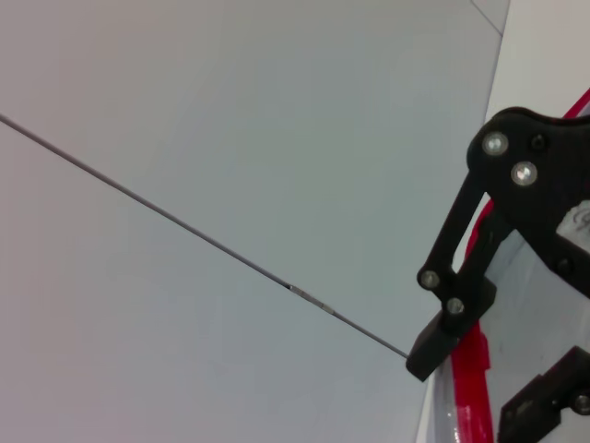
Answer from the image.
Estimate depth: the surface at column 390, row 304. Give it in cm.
The depth is 47.2 cm.
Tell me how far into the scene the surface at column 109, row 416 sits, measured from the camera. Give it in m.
Roughly 0.322 m from the viewpoint.
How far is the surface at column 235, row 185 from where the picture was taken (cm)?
About 39.5 cm from the camera.
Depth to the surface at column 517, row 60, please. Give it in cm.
It's about 62.6 cm away.
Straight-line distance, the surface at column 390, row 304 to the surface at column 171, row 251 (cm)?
Just about 20.3 cm.
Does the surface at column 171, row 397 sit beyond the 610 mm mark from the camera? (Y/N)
N
